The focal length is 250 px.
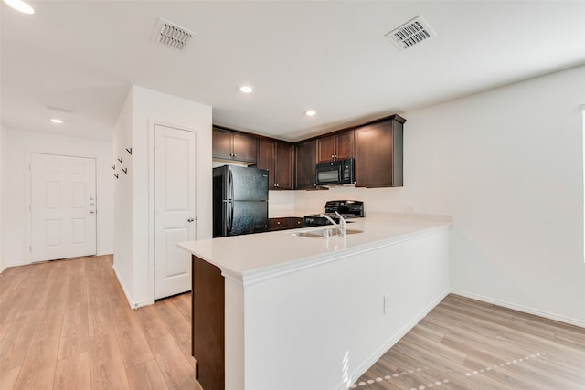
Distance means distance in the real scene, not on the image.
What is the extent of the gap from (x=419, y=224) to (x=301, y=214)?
2.49 meters

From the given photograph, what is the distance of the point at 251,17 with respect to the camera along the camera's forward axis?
1617mm

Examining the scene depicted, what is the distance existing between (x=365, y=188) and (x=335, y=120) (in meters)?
1.18

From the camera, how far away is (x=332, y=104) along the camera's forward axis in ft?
10.4

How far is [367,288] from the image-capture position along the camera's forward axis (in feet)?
5.54

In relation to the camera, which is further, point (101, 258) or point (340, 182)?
point (101, 258)

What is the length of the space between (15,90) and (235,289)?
11.8ft

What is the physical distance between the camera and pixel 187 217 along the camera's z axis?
298 centimetres

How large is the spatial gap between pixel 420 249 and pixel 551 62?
2.00 m

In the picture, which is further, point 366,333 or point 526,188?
point 526,188

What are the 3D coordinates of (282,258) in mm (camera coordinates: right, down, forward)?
(-48, 316, 1228)

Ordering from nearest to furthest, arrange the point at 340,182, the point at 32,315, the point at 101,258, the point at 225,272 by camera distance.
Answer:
the point at 225,272 → the point at 32,315 → the point at 340,182 → the point at 101,258

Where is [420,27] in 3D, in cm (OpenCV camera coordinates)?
(89, -117, 171)

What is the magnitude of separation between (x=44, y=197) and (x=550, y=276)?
7.37 m

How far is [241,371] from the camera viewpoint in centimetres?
106

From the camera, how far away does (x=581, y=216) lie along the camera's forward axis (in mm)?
2219

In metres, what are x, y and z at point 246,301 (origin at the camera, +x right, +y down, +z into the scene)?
(-0.20, 0.46, 1.04)

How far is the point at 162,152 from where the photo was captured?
279 cm

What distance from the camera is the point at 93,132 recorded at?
448 centimetres

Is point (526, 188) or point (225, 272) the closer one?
point (225, 272)

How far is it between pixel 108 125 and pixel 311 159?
341 centimetres

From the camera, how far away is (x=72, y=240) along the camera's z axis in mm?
4723

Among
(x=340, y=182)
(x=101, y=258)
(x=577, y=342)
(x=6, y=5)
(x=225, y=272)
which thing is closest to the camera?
(x=225, y=272)
